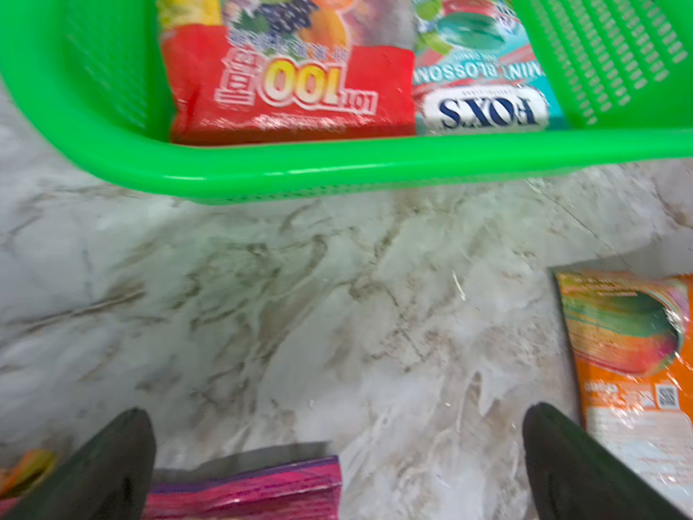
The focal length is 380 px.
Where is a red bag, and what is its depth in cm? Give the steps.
Position in the image: (284, 7)
Edge pixels: (159, 23), (411, 12)
Span in the image = √((411 − 159)² + (23 − 12)²) = 252 px
True span ≈ 13.6 cm
Distance = focal length × true span ÷ span in the image = 380 × 13.6 ÷ 252 = 20.5 cm
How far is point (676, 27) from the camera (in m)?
0.240
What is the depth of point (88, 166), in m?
0.117
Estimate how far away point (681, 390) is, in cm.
20.2
